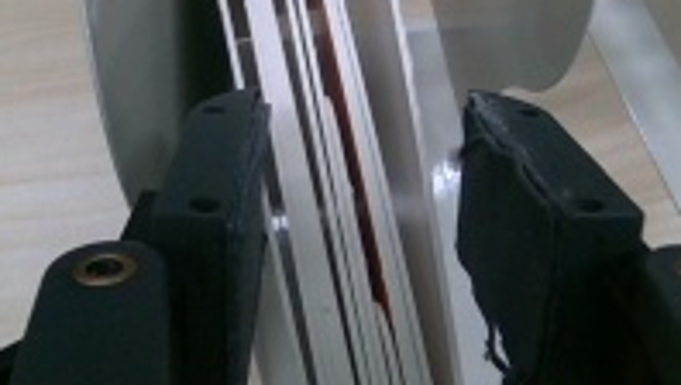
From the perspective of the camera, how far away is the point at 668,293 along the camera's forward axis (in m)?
0.07

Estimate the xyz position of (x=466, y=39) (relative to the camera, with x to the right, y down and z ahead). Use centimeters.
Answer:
(4.0, -4.9, 23.8)

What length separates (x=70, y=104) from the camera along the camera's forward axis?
0.27 m

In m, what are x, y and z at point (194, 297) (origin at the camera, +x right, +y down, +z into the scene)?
(-0.015, 0.010, 0.076)

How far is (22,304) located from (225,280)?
18.6cm

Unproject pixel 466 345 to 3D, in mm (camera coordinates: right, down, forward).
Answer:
(37, 45, 232)

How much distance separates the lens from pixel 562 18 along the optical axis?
149mm

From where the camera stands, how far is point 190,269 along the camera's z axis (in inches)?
2.95

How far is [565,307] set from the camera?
0.08 meters

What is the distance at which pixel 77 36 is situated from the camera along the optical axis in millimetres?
282

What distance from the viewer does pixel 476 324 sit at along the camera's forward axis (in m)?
0.23

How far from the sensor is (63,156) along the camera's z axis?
0.850ft

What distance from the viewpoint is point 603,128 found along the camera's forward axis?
266 millimetres
